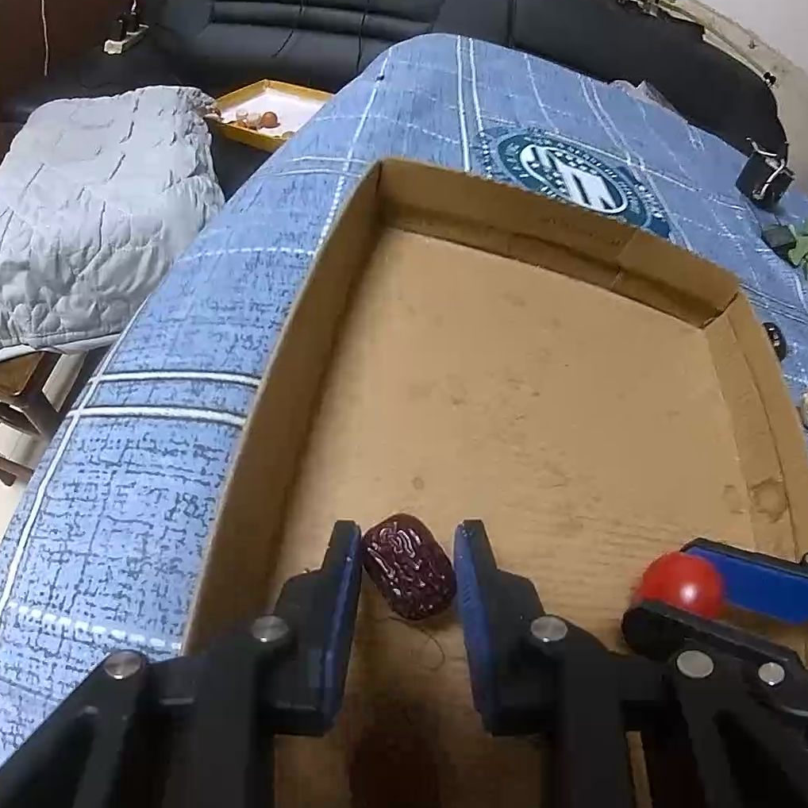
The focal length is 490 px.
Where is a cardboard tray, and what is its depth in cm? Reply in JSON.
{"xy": [295, 103], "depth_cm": 92.0}
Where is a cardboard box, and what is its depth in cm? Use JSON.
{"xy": [521, 361], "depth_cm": 18.8}
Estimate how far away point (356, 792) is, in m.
0.10
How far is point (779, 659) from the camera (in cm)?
7.8
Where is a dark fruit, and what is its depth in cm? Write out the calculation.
Position in the image: (405, 562)
Endpoints: (378, 588), (439, 546)
Size in the image = sqrt((439 - 378)^2 + (588 - 546)^2) = 74 px
Real size: about 1.8 cm
Distance = focal length * real size / size in the image = 490 * 1.8 / 74 = 11.9 cm
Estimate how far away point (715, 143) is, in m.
0.48
